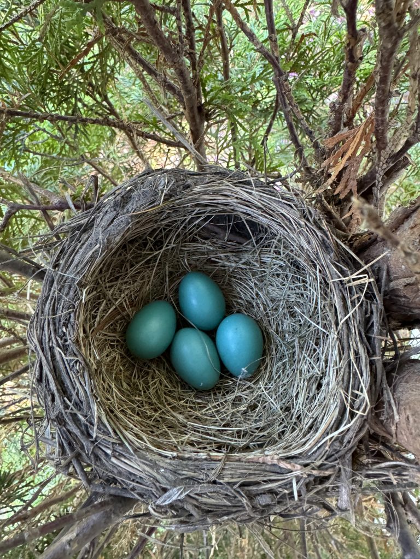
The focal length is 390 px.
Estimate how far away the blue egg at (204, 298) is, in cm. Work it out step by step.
Edges: (201, 273), (201, 330)
True size ≈ 2.6 cm
Size in the image = 330 − 273 = 57 px
Distance = focal length × true size ÷ size in the image = 390 × 2.6 ÷ 57 = 17.8 cm
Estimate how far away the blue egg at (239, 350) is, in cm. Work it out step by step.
Edges: (240, 313), (240, 378)
True size ≈ 2.9 cm
Size in the image = 378 − 313 = 65 px
Distance = focal length × true size ÷ size in the image = 390 × 2.9 ÷ 65 = 17.4 cm
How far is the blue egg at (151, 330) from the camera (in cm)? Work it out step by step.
Edges: (151, 302), (151, 359)
True size ≈ 2.4 cm
Size in the image = 359 − 302 = 57 px
Distance = focal length × true size ÷ size in the image = 390 × 2.4 ÷ 57 = 16.4 cm
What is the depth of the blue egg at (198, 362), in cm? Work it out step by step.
Edges: (195, 328), (195, 389)
True size ≈ 2.6 cm
Size in the image = 389 − 328 = 61 px
Distance = focal length × true size ÷ size in the image = 390 × 2.6 ÷ 61 = 16.6 cm
